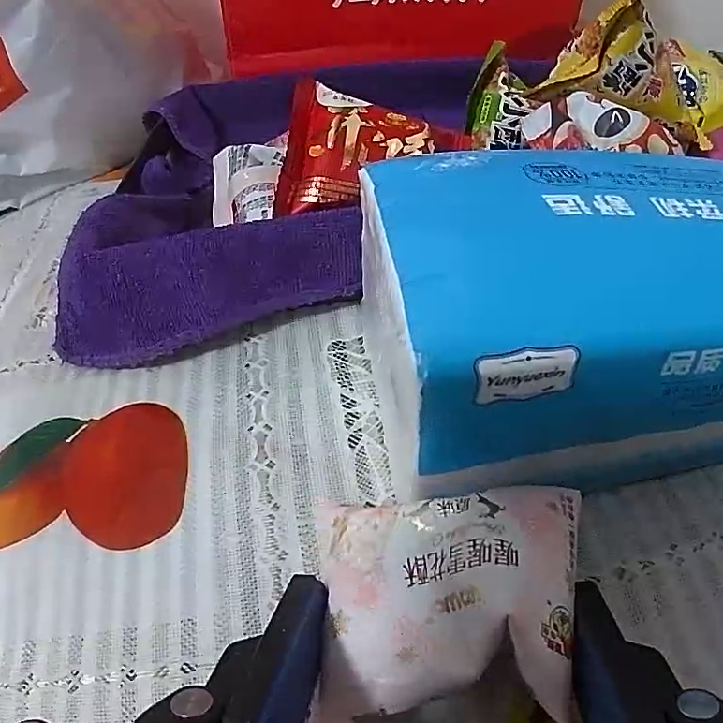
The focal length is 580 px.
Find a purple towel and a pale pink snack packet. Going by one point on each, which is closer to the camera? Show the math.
Purple towel: at (190, 275), depth ≈ 15.7 cm
Pale pink snack packet: at (446, 602), depth ≈ 10.0 cm
Comparison: 10.0 < 15.7
Answer: pale pink snack packet
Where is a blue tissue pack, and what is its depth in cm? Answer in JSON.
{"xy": [628, 318], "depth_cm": 10.3}
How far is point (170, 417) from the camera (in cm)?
15.9
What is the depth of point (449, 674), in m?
0.096
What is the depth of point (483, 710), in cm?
11.0
